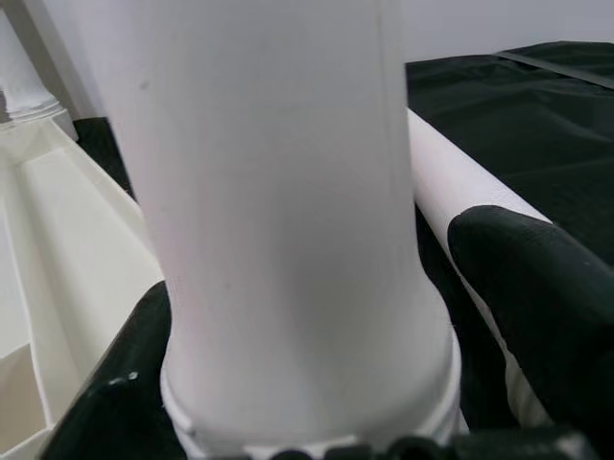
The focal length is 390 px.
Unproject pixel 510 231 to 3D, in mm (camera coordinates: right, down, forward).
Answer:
(40, 1, 78)

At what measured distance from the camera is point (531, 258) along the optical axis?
7.0 cm

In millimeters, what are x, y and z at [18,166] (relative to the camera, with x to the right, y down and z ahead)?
(-333, -67, 442)

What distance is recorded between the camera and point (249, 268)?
0.206 feet

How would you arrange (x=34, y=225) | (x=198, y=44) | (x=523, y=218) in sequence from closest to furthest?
(x=198, y=44)
(x=523, y=218)
(x=34, y=225)

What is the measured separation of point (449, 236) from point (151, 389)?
2.92 inches

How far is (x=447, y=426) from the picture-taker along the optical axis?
0.212 ft

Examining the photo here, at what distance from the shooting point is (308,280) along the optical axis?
0.064m

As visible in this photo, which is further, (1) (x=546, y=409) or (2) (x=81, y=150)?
(2) (x=81, y=150)

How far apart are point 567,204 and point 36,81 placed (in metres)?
0.563

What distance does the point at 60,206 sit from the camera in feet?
1.146

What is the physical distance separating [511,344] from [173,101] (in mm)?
69

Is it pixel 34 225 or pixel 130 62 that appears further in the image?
pixel 34 225

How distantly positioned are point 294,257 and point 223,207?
1.4cm

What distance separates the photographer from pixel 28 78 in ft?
1.494

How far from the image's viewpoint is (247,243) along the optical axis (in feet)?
0.202

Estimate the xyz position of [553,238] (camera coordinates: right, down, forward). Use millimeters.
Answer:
(45, 2, 72)

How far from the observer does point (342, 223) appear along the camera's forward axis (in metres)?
0.064

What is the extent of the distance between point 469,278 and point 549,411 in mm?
31

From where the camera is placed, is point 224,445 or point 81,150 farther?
point 81,150

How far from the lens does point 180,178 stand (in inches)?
2.38

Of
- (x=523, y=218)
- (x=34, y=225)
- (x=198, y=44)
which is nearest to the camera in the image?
(x=198, y=44)

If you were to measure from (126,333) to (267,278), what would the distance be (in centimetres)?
3.1
